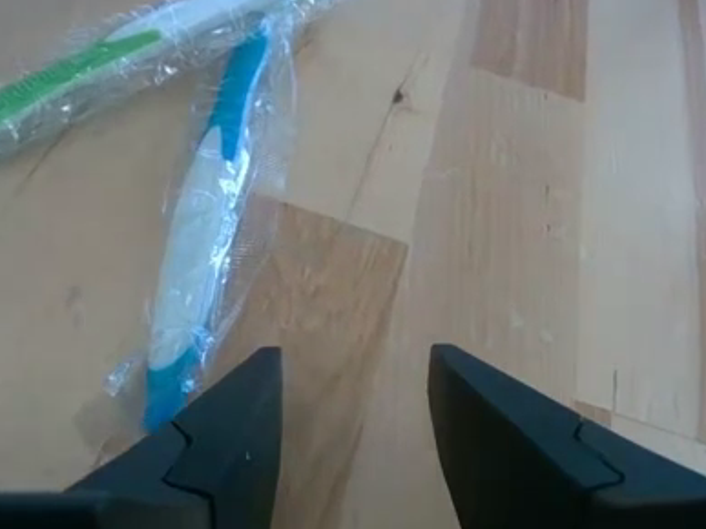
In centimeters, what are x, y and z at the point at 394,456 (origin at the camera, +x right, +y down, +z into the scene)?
(0.8, 3.8, 11.7)

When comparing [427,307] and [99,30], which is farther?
[99,30]

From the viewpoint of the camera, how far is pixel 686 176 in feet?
0.592

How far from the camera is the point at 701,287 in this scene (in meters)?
0.158

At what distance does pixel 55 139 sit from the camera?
5.44 inches

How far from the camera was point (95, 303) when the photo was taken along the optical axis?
11.9cm

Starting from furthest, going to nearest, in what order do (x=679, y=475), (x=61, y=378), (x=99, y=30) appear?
1. (x=99, y=30)
2. (x=61, y=378)
3. (x=679, y=475)

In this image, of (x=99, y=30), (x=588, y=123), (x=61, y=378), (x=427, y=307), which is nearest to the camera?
(x=61, y=378)

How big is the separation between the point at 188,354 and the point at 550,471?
0.071 m

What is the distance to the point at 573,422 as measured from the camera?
76mm

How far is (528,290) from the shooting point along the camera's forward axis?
0.146 meters

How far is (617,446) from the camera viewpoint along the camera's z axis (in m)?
0.070

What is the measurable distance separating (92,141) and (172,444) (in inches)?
3.92

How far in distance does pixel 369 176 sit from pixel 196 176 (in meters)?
0.044

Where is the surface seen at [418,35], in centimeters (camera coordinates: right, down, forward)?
(2.1, -7.3, 18.9)

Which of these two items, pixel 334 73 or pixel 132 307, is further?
pixel 334 73

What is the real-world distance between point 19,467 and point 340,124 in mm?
111

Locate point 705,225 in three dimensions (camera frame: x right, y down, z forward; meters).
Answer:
(0.098, -0.011, 0.171)

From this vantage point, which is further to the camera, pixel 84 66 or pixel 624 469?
pixel 84 66

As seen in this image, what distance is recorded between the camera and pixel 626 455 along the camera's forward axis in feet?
0.225

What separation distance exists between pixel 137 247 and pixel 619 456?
10.1 centimetres

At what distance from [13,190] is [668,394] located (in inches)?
6.14

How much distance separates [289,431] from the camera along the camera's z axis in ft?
0.377
